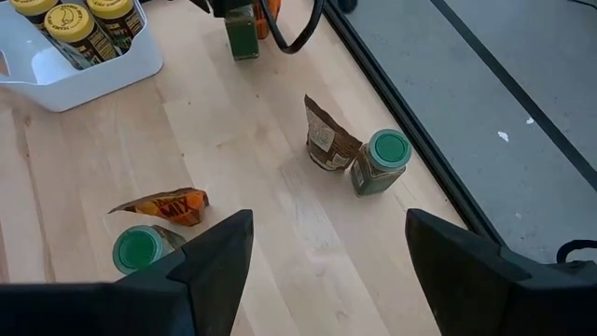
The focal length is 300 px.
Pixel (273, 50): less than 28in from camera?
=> Yes
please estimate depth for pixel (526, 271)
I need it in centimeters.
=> I'd say 6cm.
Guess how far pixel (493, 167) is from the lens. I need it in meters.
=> Estimated at 1.34m.
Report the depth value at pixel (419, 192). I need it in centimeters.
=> I'd estimate 41cm.
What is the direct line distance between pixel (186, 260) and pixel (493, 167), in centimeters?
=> I get 156cm.
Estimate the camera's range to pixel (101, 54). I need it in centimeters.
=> About 40cm.
